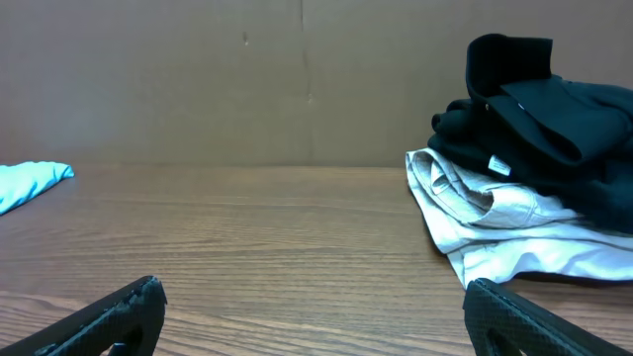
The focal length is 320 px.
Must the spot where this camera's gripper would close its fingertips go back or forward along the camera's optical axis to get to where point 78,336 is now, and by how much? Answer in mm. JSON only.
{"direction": "back", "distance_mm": 33}

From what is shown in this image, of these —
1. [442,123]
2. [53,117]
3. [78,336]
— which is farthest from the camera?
[53,117]

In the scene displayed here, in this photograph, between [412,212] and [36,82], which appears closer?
[412,212]

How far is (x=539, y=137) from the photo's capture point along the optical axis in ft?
1.008

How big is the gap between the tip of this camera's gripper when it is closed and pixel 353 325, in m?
0.236

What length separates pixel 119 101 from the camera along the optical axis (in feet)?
2.098

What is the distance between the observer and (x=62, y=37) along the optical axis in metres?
0.588

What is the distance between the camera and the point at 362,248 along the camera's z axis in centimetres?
40.6

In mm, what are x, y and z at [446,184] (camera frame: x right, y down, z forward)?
(186, 11, 448)

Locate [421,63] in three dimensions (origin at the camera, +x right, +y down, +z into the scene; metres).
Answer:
(0.182, -0.190, 0.538)

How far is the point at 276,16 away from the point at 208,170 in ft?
1.059

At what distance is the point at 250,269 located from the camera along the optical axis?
1.245ft

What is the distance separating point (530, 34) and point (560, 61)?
0.070 metres

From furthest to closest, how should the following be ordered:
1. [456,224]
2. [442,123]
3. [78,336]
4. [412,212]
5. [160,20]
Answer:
[160,20] → [412,212] → [442,123] → [456,224] → [78,336]

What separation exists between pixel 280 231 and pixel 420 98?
13.36 inches

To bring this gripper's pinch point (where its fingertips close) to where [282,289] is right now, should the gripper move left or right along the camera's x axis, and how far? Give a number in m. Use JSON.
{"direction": "left", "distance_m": 0.034}

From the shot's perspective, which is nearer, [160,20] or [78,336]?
[78,336]

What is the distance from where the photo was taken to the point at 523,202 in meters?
0.317

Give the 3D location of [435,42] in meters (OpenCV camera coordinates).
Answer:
(0.199, -0.219, 0.520)

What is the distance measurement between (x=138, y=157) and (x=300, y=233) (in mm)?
462

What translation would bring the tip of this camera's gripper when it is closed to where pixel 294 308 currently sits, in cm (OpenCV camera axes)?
(-2.0, 9.9, 23.1)

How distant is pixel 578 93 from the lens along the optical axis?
1.091ft

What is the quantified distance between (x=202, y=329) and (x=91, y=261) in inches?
8.20

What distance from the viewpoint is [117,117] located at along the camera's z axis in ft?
2.156

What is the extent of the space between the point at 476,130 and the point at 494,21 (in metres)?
0.231

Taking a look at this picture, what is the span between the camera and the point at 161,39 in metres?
0.567

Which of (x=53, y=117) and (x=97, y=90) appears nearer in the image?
(x=97, y=90)
